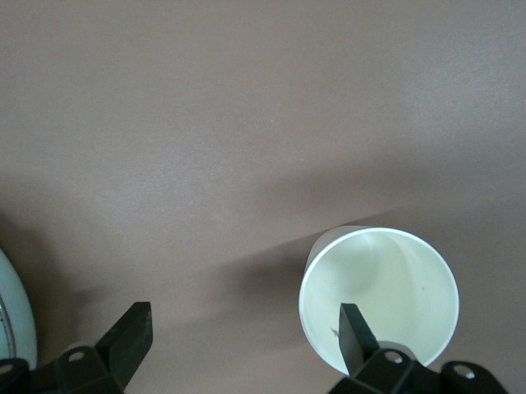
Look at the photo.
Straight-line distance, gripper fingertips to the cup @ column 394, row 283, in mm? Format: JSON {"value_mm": 107}
